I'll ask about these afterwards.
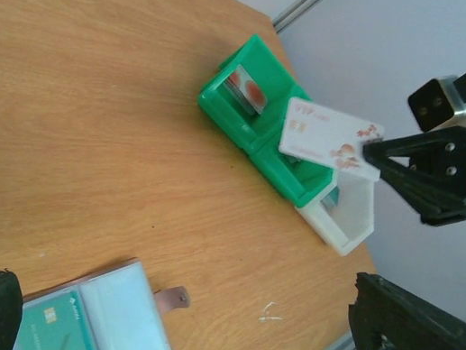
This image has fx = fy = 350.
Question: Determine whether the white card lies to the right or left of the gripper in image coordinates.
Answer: Right

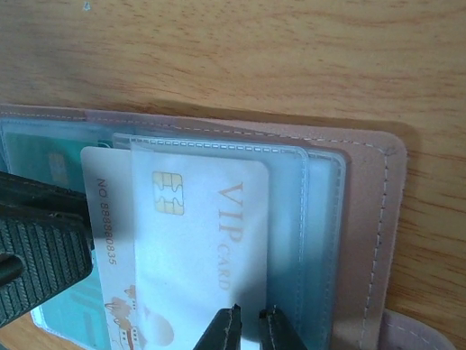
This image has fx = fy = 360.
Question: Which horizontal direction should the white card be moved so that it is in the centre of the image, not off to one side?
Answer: Right

